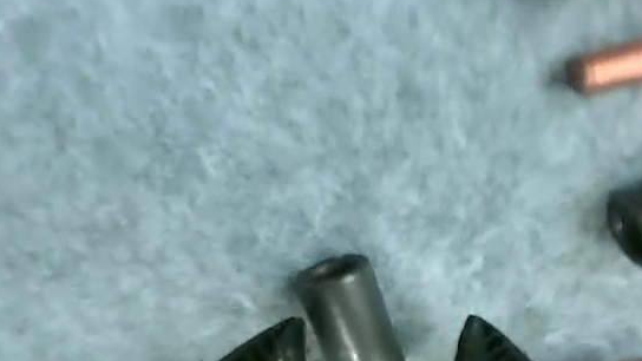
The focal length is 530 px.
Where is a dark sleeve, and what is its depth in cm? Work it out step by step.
Location: (353, 330)
Endpoints: (321, 350), (391, 321)
Apparent size = sqrt((391 - 321)^2 + (350 - 321)^2) = 76 px
True size: about 1.7 cm
Depth = focal length * true size / apparent size = 530 * 1.7 / 76 = 11.9 cm
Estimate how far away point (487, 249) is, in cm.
13.1
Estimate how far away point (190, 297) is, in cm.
12.7
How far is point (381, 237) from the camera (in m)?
0.128
